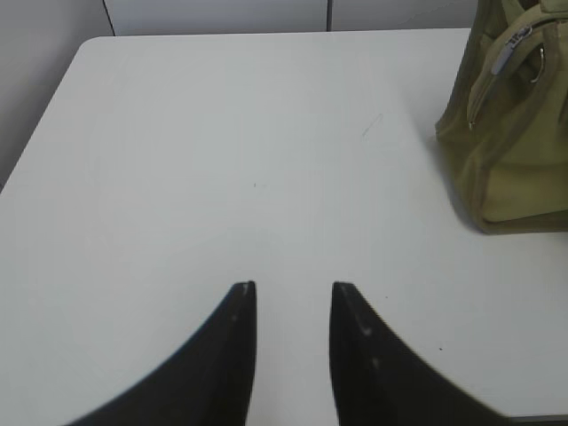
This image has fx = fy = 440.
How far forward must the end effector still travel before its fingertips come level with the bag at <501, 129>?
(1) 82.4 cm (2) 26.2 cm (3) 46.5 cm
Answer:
(2) 26.2 cm
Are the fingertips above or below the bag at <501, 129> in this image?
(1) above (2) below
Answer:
(2) below
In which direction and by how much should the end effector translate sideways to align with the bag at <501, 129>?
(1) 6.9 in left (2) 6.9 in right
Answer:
(2) 6.9 in right
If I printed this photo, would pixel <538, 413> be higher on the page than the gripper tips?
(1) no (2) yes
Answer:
(1) no
